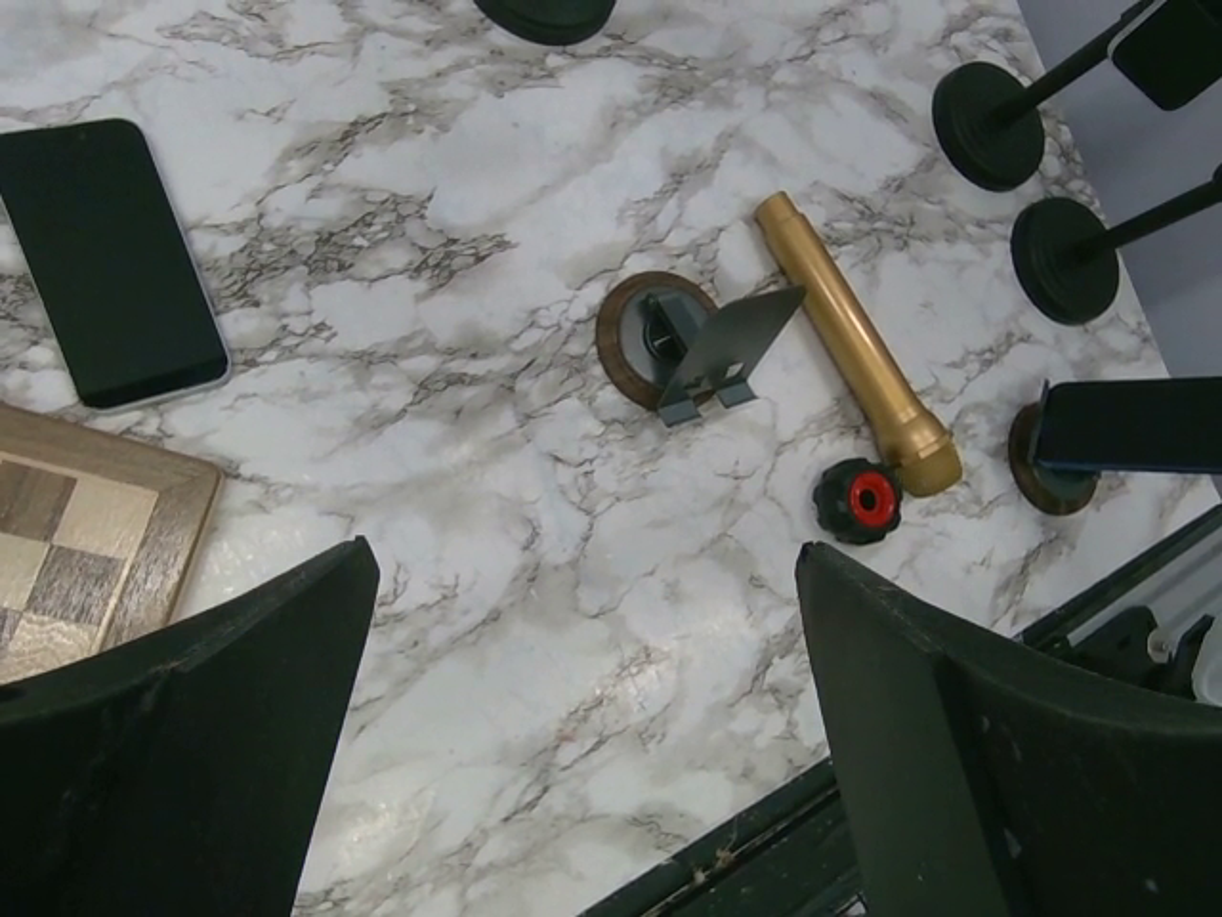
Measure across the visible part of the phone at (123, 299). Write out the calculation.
Actual size ≈ 14.4 cm
Edge pixels: (57, 128), (161, 395)
Apparent size = √((161 − 57)² + (395 − 128)²) = 287 px
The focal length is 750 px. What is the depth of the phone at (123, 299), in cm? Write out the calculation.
Distance from the camera = focal length × actual size ÷ apparent size = 750 × 14.4 ÷ 287 = 37.6 cm
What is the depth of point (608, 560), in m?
0.452
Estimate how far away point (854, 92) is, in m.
0.590
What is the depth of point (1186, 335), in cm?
69.1
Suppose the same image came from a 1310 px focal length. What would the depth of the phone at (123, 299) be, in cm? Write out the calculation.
Distance from the camera = focal length × actual size ÷ apparent size = 1310 × 14.4 ÷ 287 = 65.7 cm
